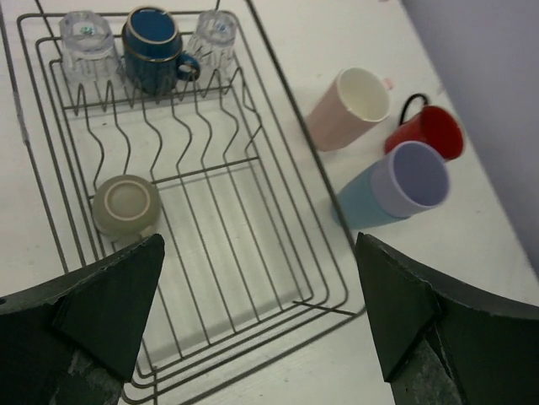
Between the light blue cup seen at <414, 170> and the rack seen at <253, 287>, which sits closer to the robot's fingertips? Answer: the rack
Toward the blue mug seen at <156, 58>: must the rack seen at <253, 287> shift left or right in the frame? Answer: left
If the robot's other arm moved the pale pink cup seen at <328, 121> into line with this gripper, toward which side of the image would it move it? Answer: left
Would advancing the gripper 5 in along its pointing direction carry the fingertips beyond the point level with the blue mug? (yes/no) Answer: no
